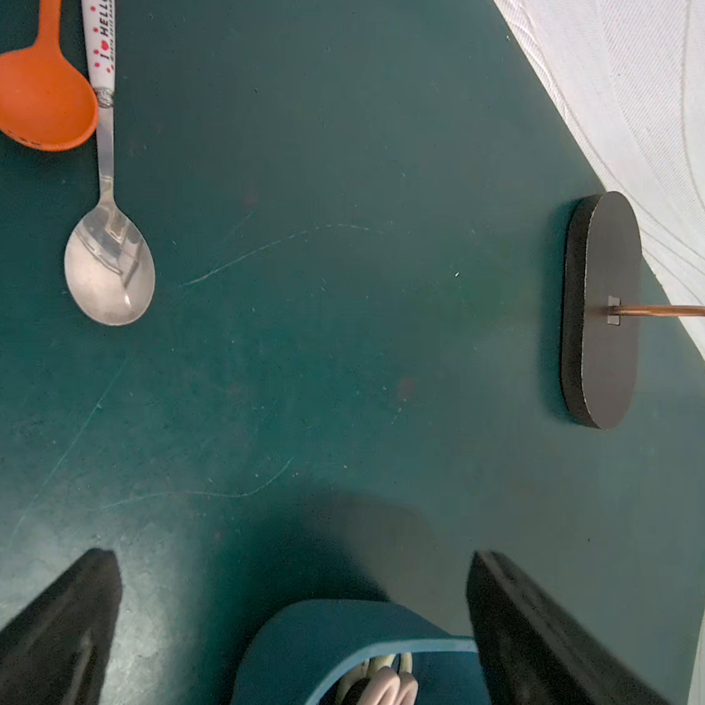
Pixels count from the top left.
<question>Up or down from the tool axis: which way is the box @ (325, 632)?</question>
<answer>In gripper coordinates, the vertical direction toward the box @ (325, 632) is down.</answer>
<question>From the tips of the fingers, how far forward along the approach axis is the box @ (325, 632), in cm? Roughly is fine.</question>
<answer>Roughly 6 cm.</answer>
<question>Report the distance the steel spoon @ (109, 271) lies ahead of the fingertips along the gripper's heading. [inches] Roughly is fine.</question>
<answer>Still 4 in.</answer>
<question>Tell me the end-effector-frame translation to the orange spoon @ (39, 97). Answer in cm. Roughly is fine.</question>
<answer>Go 10 cm left, 10 cm up and 13 cm forward.</answer>
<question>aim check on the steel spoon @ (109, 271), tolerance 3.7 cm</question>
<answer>No</answer>
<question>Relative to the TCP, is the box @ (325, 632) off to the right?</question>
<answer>Yes</answer>
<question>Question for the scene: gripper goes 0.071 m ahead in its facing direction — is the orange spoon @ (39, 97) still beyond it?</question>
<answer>Yes</answer>
